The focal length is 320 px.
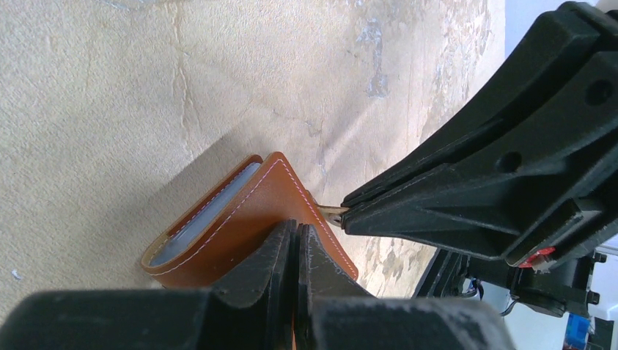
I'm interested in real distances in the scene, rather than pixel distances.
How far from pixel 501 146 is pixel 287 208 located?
94mm

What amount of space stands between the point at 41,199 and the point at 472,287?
1.603 ft

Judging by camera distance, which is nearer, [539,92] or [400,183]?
[539,92]

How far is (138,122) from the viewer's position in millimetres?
122

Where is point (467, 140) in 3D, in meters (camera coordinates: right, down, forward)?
(0.067, -0.014, 0.131)

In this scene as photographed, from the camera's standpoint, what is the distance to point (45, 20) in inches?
3.86

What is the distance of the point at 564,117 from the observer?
10.2 centimetres

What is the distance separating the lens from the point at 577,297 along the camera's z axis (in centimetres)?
33.8

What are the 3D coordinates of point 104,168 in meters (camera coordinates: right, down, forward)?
(-0.075, -0.002, 0.116)

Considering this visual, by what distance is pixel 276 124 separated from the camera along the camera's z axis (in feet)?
0.56

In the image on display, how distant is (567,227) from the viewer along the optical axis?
0.12 metres

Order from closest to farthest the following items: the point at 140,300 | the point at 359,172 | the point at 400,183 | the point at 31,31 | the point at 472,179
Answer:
the point at 140,300
the point at 31,31
the point at 472,179
the point at 400,183
the point at 359,172

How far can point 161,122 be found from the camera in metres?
0.13

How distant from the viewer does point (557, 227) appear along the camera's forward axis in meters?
0.12

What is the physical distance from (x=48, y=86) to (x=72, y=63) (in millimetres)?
11

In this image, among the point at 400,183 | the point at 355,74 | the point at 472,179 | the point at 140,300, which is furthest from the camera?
the point at 355,74

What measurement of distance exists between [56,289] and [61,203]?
3.1 cm

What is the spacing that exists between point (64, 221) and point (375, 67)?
207 mm

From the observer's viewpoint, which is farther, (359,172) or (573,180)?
(359,172)

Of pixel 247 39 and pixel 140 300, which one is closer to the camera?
pixel 140 300

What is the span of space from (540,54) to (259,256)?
0.405 feet

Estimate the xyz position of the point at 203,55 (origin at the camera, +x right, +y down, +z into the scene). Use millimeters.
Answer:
(-46, -52, 136)

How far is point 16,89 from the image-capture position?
9.6 centimetres
